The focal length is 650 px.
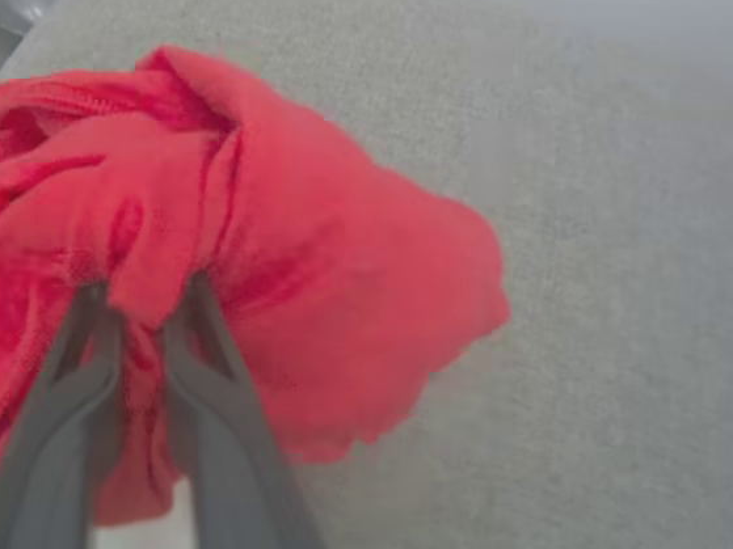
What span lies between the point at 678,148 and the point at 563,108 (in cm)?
5.2

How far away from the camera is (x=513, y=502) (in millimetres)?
231

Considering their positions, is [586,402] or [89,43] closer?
[586,402]

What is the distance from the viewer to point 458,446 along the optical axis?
236mm

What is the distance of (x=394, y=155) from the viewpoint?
11.55 inches

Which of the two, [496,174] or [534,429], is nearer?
[534,429]

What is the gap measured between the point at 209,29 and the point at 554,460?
0.249 m

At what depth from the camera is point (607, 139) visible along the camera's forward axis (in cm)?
32.5

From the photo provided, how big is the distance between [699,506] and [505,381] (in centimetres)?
6.9

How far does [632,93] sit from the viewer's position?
1.150 ft

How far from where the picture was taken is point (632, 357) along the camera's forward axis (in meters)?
0.267

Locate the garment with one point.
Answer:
(255,231)

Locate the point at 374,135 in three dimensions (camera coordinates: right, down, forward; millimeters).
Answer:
(3, -63, 297)

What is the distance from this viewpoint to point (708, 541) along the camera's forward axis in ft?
0.788

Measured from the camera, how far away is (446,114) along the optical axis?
0.313 meters

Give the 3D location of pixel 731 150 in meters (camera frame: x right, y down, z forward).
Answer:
(0.161, -0.058, 0.341)

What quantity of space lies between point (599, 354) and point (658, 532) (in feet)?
0.198
